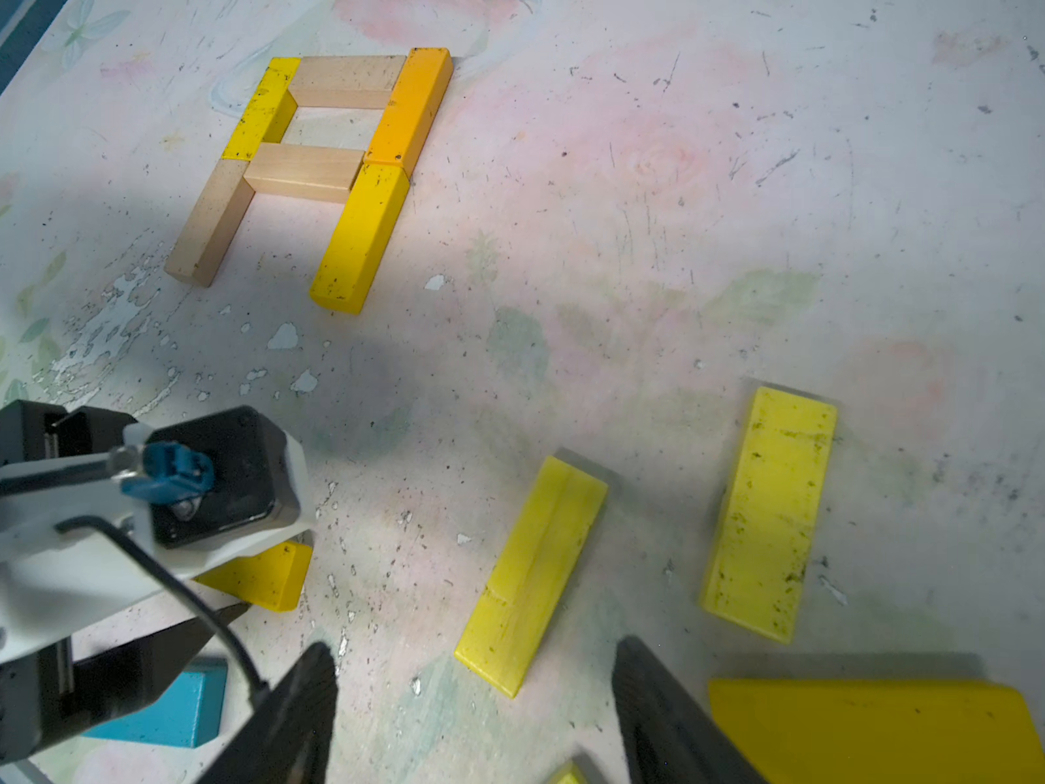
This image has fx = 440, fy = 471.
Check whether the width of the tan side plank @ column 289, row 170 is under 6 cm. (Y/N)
Y.
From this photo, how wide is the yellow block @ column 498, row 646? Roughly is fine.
3 cm.
